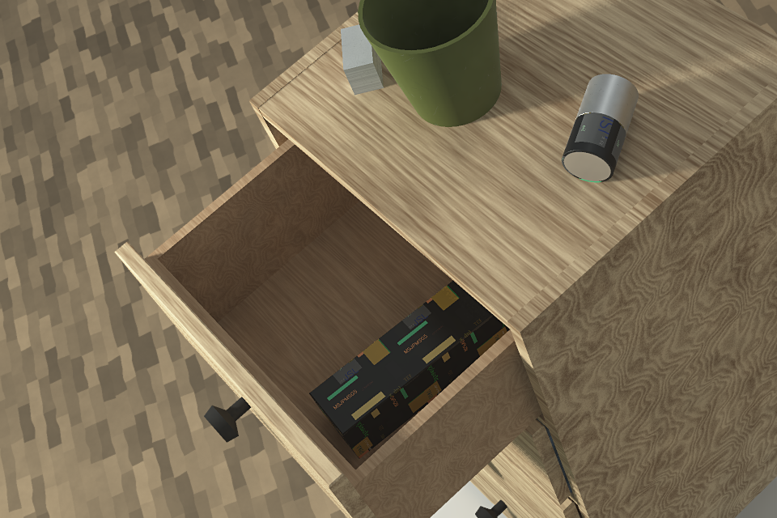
the battery @ x=600, y=128 distance from viewpoint (millimeters): 760
farther one between the spot at x=21, y=210 and the cup @ x=443, y=70: spot at x=21, y=210
farthest of the spot at x=371, y=217 and the block @ x=360, y=61: spot at x=371, y=217
depth to the spot at x=725, y=513 (millimeters): 1199
the spot at x=132, y=182 depth from viewpoint (millimeters): 2940
